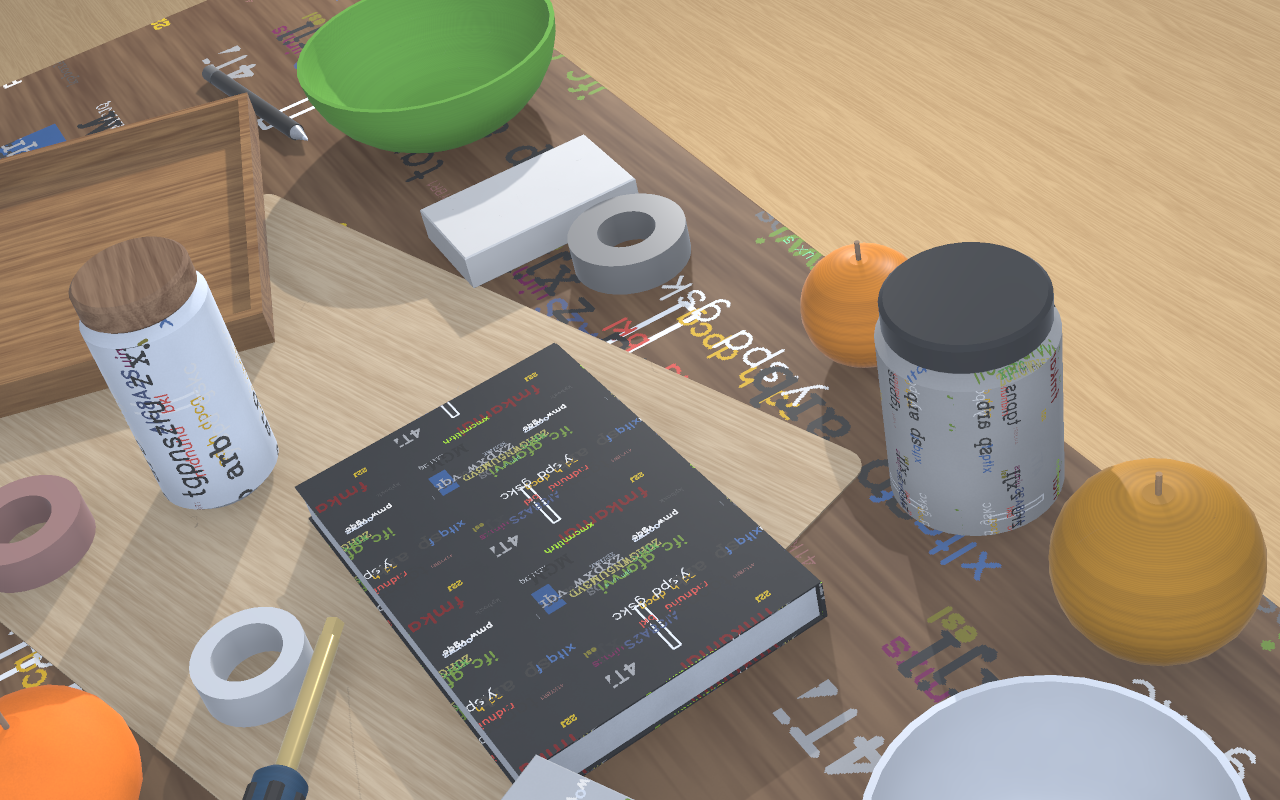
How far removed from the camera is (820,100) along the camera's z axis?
236.2cm

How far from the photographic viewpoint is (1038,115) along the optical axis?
2.24m

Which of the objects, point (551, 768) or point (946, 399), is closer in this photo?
point (551, 768)

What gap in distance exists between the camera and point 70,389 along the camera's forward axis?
0.91m

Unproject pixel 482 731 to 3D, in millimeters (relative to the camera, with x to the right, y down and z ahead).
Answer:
(-63, 133, 678)

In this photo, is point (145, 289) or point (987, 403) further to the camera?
point (145, 289)

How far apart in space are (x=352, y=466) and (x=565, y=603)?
0.15 metres

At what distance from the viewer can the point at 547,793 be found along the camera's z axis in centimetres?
61.7

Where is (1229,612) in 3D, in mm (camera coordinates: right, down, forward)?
(215, 78, 617)

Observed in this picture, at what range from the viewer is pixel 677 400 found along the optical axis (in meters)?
0.82

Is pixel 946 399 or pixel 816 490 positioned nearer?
pixel 946 399

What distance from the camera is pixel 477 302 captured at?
0.91 m

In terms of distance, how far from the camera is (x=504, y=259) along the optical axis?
3.016 ft

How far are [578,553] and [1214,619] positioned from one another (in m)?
0.26

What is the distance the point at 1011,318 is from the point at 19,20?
2753 mm

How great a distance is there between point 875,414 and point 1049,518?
10.4cm

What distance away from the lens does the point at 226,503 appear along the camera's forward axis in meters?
0.81
